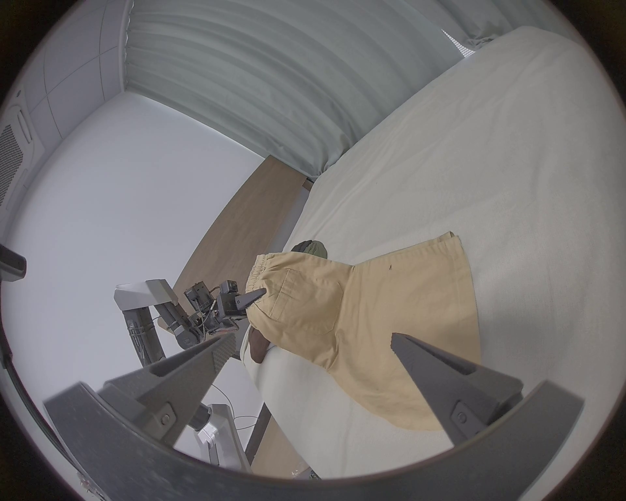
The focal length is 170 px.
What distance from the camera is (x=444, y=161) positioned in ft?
0.945

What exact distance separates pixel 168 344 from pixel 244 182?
1206 millimetres

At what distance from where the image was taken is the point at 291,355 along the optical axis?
1.383 ft

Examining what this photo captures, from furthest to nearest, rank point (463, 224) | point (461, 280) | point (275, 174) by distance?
1. point (275, 174)
2. point (463, 224)
3. point (461, 280)

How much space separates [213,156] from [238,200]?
1.598 ft

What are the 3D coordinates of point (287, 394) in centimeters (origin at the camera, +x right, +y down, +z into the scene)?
(-6.3, 35.7, 34.4)

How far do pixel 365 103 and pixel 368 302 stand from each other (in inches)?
45.53

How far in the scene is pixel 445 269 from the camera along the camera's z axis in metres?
0.207

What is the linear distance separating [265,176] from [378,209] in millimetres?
1108

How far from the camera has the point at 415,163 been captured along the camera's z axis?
380 mm

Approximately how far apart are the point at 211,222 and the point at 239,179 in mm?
424

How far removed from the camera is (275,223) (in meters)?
1.190

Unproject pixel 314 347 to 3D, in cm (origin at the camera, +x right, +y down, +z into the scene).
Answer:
(0.4, 18.4, 30.0)

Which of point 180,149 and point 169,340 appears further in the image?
point 180,149

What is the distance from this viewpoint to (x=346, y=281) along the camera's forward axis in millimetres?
379

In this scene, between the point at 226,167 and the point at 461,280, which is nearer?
the point at 461,280

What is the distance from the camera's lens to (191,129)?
3.524 feet

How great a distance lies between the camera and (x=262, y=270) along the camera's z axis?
34.6 centimetres

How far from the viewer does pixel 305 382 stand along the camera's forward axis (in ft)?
1.057

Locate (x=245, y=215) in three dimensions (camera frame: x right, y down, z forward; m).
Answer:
(-0.455, -0.250, 1.104)

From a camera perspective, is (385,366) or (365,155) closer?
(385,366)

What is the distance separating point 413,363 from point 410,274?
0.744 feet

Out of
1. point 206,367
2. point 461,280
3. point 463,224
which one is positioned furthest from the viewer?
point 463,224
